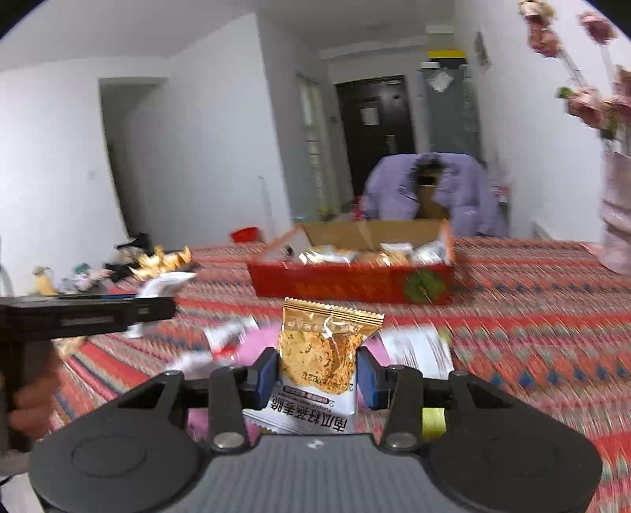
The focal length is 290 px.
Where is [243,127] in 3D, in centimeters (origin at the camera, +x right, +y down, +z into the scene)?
(-76.3, -163.0, 265.2)

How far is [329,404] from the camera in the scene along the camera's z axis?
5.00 inches

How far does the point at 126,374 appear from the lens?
0.35 m

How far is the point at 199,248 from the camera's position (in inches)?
36.31

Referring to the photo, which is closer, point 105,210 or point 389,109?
point 105,210

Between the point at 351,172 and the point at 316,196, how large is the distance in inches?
56.44

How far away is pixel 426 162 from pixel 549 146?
1.935 ft

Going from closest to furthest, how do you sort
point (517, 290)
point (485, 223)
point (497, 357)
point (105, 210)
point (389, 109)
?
point (497, 357)
point (517, 290)
point (485, 223)
point (105, 210)
point (389, 109)

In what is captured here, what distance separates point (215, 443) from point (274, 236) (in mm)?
3177

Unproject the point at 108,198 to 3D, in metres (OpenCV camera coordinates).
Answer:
(-2.045, -0.848, 2.251)

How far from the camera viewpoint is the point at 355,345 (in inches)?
5.38

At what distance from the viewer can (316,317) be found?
0.480ft

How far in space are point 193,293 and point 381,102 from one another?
4.59m

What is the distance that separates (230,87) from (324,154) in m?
1.75

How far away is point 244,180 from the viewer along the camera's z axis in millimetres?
2939

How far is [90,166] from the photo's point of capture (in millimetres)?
1992

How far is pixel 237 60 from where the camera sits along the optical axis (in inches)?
90.54

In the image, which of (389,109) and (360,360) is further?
(389,109)

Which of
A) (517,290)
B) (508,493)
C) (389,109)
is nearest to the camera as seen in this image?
(508,493)

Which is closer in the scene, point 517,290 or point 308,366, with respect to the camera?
point 308,366

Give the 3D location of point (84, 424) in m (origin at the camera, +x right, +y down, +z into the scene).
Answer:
(-0.056, 0.034, 0.048)

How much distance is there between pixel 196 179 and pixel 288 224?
1306 mm

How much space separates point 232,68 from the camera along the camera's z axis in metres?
2.35
